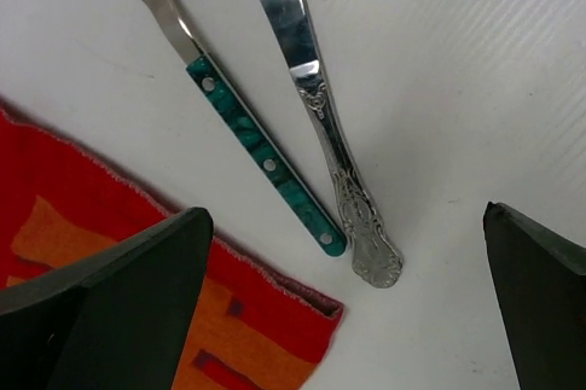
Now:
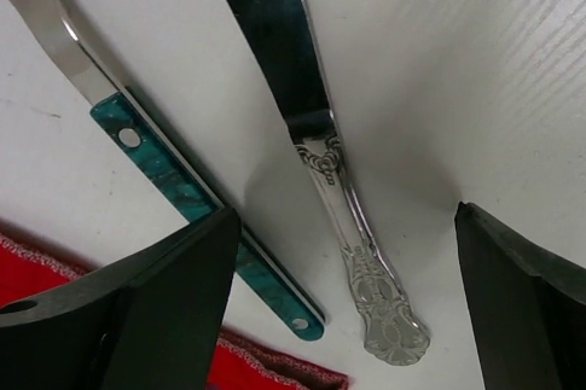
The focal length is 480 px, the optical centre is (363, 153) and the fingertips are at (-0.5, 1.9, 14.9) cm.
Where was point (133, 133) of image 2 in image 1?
[211, 81]
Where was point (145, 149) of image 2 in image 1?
[218, 92]
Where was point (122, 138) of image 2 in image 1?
[204, 84]
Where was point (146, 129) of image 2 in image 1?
[220, 79]
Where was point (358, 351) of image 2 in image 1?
[349, 272]
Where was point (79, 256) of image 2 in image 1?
[155, 184]
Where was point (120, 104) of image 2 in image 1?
[204, 62]
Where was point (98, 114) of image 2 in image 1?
[190, 68]
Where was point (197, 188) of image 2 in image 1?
[250, 121]
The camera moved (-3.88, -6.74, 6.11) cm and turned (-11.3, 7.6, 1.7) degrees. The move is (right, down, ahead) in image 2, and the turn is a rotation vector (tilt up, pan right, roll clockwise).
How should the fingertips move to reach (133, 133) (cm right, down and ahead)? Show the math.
In image 1: (211, 81)
Lens distortion: small
Without the rotation = (211, 81) rotated by (11.3, -7.6, -1.7) degrees = (123, -21)
Parallax in y = -21 - 133 = -154 px
Pixels from centre = -21 - 153 = -174 px
Depth = (focal length * move down - pixels from centre * move ahead) / parallax = (480 * (-6.74) - (-174) * 6.11) / (-154) = (-3235.2 - (-1063.14)) / (-154) = -2172.06 / (-154) = 14.1 cm
Right of the camera = (x - centre x) * depth / focal length = (133 - 363) * 14.1 / 480 = -6.8 cm
Down from the camera = (y - centre y) * depth / focal length = (133 - 153) * 14.1 / 480 = -0.6 cm
Offset = (right, down, depth) - fingertips = (-6.8, -0.6, 14.1) - (-0.5, 1.9, 14.9) = (-6.3, -2.5, -0.8) cm
Between the fingers? no
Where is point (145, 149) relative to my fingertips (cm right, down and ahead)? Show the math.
In image 1: (218, 92)
Lens distortion: small
Without the rotation = (218, 92) rotated by (11.3, -7.6, -1.7) degrees = (133, -8)
Parallax in y = -8 - 149 = -157 px
Pixels from centre = -8 - 153 = -161 px
Depth = (focal length * move down - pixels from centre * move ahead) / parallax = (480 * (-6.74) - (-161) * 6.11) / (-157) = (-3235.2 - (-983.71)) / (-157) = -2251.49 / (-157) = 14.3 cm
Right of the camera = (x - centre x) * depth / focal length = (145 - 363) * 14.3 / 480 = -6.5 cm
Down from the camera = (y - centre y) * depth / focal length = (149 - 153) * 14.3 / 480 = -0.1 cm
Offset = (right, down, depth) - fingertips = (-6.5, -0.1, 14.3) - (-0.5, 1.9, 14.9) = (-6.0, -2.0, -0.6) cm
Between the fingers? no
